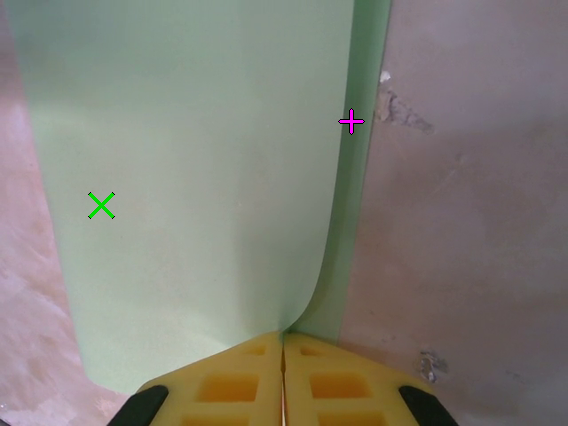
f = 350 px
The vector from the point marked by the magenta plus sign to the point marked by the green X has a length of 3.0 inches.
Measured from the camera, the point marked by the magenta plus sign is 2.5 inches away.
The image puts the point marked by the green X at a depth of 4.0 inches.
